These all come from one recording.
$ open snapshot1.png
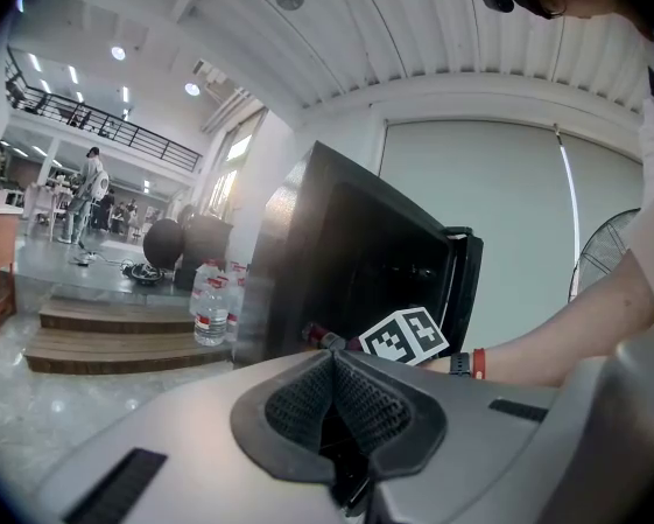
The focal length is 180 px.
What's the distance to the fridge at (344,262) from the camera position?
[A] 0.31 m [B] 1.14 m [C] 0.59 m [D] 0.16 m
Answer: [C]
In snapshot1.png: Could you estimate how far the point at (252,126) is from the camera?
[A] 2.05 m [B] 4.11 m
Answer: [B]
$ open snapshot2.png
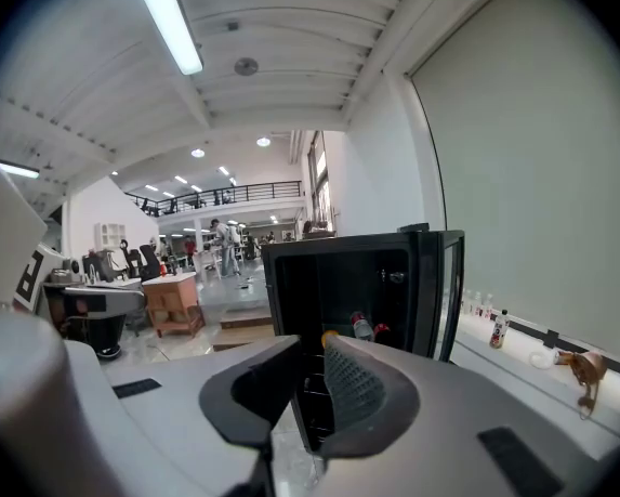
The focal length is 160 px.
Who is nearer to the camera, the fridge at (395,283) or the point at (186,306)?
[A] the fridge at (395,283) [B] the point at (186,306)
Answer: [A]
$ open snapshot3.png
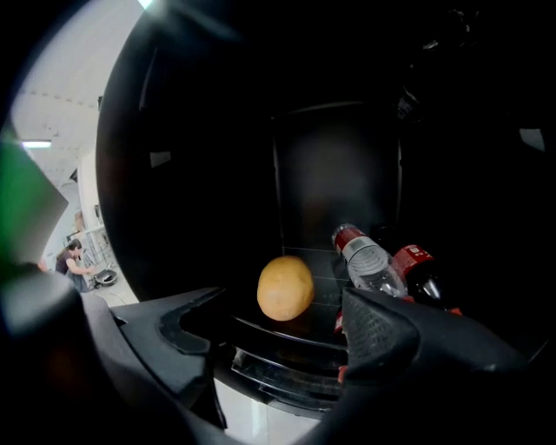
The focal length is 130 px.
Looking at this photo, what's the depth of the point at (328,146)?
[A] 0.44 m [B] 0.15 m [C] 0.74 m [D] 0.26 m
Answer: [D]
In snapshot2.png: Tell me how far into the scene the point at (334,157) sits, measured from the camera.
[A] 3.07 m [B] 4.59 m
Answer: [A]
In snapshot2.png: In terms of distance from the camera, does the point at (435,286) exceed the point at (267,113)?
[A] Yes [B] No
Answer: [B]
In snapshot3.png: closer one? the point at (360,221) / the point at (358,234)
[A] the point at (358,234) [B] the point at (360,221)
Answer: [A]
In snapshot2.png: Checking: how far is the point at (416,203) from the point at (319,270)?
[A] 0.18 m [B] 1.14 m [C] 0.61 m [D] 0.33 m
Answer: [B]
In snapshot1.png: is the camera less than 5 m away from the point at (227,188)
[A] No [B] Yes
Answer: [B]
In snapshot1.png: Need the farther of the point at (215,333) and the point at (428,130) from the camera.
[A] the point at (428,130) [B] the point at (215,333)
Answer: [A]
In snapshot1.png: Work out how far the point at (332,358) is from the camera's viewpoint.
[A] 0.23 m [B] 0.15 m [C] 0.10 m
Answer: [C]
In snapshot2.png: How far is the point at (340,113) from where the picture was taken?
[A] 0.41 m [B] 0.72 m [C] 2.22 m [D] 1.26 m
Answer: [C]
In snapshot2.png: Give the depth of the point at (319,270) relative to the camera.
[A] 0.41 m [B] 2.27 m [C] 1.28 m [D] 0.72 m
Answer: [D]
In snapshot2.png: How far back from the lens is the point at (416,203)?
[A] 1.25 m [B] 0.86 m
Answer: [A]
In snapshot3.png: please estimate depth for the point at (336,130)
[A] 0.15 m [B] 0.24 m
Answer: [B]
